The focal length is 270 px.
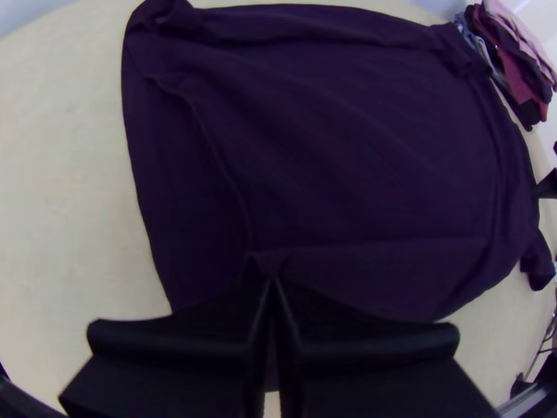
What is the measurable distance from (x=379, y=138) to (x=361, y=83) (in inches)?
2.54

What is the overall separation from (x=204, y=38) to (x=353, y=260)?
0.730 ft

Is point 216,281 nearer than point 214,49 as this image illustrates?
Yes

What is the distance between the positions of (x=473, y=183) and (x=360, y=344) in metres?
0.318

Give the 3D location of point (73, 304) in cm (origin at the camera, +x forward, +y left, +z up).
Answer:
(12.7, 13.2, -6.1)

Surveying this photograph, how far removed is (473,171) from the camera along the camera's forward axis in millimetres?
270

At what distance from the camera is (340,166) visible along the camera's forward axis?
204mm

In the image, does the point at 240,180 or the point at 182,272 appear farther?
the point at 240,180

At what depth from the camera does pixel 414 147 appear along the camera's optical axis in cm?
24.0

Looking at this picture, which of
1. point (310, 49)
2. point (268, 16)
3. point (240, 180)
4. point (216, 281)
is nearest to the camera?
point (216, 281)

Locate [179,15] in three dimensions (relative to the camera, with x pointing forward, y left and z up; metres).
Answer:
(0.166, 0.079, 0.159)

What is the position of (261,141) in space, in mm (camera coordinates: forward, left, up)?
(191, 12, 50)

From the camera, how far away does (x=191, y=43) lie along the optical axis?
0.187 metres

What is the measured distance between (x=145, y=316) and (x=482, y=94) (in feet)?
1.840

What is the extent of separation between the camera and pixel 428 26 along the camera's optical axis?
33.8 centimetres

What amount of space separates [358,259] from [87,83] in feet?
0.886

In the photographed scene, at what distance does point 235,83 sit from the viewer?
191 millimetres

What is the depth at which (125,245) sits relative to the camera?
14.8 centimetres

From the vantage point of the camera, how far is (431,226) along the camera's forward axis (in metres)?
0.228

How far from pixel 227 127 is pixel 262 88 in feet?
0.151

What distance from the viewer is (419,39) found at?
0.990 feet

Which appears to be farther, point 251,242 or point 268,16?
point 268,16

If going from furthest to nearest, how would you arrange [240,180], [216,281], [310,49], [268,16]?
[310,49], [268,16], [240,180], [216,281]
